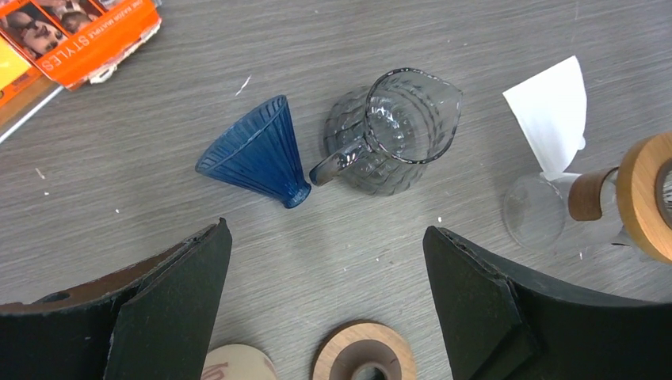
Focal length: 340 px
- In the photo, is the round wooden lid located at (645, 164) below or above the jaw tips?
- above
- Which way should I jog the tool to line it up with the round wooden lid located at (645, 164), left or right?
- right
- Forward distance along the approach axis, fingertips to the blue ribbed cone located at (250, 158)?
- 11.5 centimeters
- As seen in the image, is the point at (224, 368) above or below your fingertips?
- below
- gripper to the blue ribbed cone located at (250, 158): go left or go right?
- left
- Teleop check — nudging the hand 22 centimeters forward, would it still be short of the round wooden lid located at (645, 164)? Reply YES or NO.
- NO
